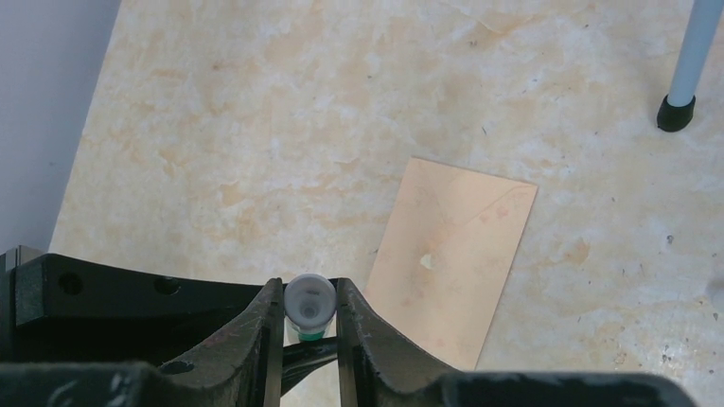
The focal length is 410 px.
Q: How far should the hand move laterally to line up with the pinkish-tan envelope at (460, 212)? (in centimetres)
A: right by 12
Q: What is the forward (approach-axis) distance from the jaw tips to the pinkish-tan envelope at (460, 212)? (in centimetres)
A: 16
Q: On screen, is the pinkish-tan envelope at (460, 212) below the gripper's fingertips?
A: no
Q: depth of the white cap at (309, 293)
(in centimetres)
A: 15
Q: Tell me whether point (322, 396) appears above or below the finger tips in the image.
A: below
